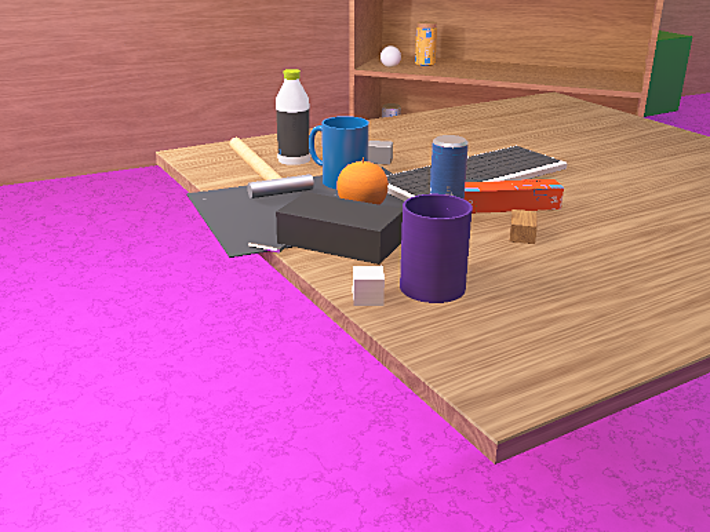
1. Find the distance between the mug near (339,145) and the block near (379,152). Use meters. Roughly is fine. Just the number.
0.2
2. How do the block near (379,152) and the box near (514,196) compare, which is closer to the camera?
box
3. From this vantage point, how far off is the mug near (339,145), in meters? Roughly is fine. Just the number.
1.3
